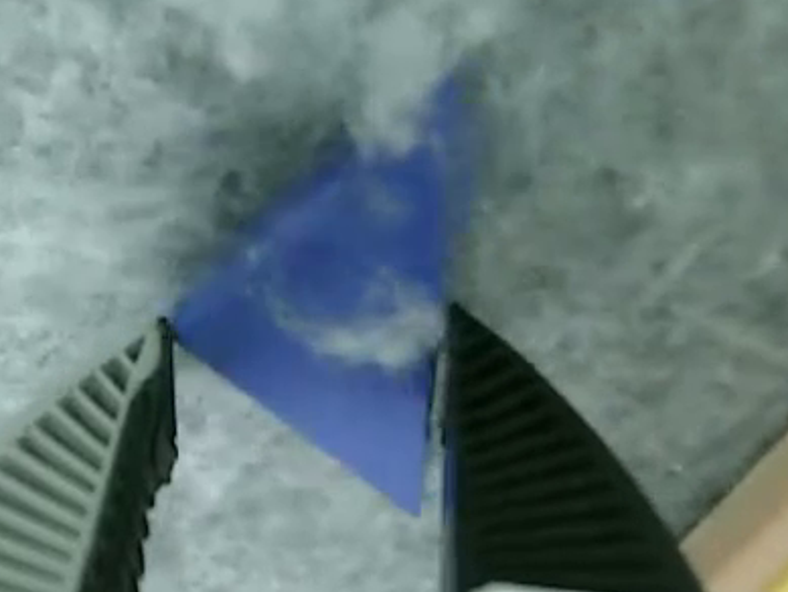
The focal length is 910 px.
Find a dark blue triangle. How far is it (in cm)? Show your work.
Position in the image: (337, 292)
Edge pixels: (287, 422), (470, 172)
Span in pixels = √((470 - 287)² + (422 - 172)²) = 310 px
Physical span ≈ 4.0 cm
Distance from the camera = focal length · physical span / span in pixels = 910 · 4.0 / 310 = 11.7 cm
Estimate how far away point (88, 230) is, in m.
0.11
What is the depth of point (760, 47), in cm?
10.0
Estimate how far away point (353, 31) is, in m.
0.10
